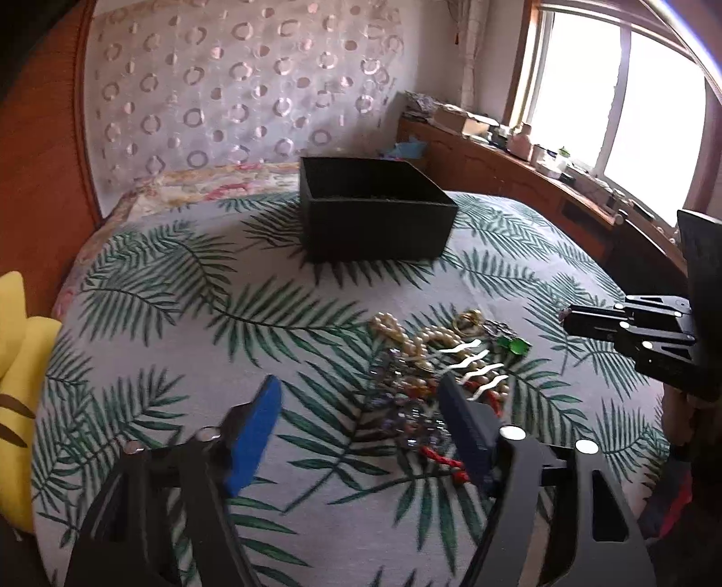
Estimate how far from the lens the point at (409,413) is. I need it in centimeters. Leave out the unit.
14.3
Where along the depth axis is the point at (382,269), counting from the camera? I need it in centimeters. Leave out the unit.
23.1
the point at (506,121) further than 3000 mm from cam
No.
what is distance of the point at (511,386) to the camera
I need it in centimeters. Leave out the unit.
16.2
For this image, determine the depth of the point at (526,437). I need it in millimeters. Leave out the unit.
65
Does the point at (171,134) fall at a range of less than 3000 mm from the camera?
Yes.
